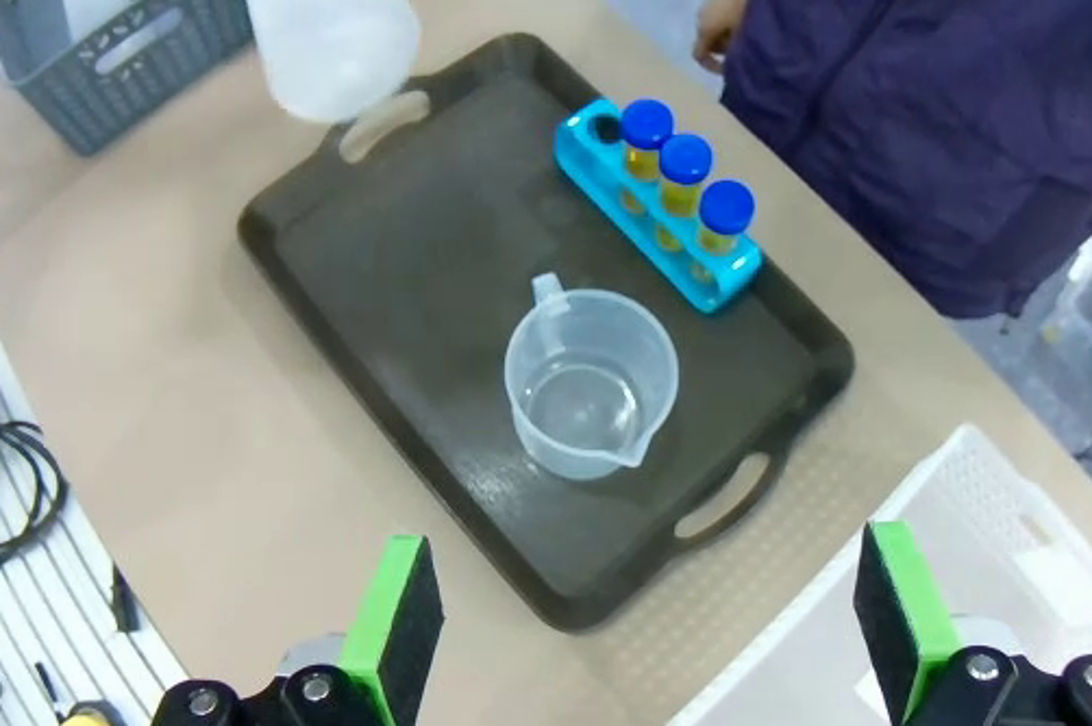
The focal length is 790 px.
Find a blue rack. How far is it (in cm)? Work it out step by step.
Pixel: (594, 161)
Edge pixels: (568, 119), (739, 290)
Apparent span = √((739 − 568)² + (290 − 119)²) = 242 px
True span ≈ 17.3 cm
Depth = focal length × true span / apparent span = 790 × 17.3 / 242 = 56.5 cm
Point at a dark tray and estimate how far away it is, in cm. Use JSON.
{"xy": [405, 253], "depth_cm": 56.3}
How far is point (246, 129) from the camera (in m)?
0.590
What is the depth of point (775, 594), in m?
0.513
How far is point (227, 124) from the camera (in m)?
0.590
